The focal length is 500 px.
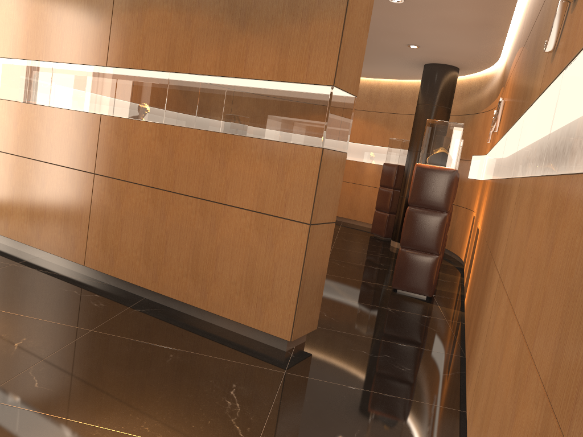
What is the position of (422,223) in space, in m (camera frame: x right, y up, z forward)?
(1.48, -0.06, 5.68)

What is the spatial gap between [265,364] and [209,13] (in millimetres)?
2547

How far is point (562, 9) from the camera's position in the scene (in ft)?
6.79

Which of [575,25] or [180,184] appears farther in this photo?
[180,184]

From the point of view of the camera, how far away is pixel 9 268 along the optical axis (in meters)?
4.42

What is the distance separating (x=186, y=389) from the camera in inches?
111

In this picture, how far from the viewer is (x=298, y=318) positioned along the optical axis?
352 centimetres

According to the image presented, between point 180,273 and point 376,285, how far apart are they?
2.80 m

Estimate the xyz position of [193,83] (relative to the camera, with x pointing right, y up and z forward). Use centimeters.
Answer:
(-74, 103, 384)

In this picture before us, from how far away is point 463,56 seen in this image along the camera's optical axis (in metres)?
7.96

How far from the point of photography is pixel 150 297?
13.8ft

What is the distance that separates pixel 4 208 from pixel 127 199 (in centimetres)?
173

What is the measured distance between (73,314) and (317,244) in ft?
5.97

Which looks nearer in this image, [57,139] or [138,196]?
[138,196]

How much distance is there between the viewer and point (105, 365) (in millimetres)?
2942

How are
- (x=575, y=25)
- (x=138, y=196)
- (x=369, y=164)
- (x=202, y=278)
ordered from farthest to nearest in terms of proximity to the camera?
(x=369, y=164) > (x=138, y=196) > (x=202, y=278) > (x=575, y=25)

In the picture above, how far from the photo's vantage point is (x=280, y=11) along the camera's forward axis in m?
3.44

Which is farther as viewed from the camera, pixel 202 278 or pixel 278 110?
pixel 202 278

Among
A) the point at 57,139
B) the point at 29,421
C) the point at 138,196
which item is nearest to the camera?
the point at 29,421

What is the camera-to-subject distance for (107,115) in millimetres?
4298

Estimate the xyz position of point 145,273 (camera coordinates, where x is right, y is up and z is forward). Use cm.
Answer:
(-120, -45, 414)

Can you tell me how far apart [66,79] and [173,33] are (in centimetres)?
130

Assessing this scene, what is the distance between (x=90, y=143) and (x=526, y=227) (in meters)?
3.66
